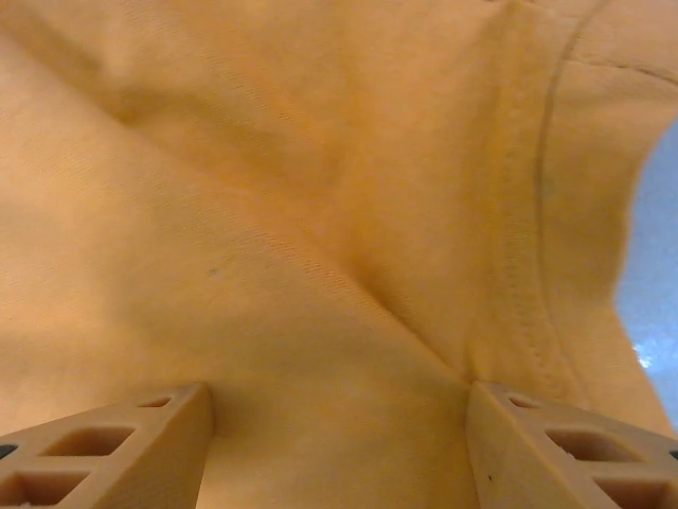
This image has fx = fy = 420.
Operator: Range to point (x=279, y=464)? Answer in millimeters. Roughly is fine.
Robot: ~95 mm
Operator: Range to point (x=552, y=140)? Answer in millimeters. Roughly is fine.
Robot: ~87 mm
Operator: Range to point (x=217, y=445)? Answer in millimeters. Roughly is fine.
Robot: ~96 mm
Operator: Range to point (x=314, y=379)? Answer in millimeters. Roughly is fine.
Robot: ~92 mm
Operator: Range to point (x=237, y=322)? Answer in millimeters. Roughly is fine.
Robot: ~89 mm
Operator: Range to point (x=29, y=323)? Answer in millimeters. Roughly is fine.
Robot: ~93 mm
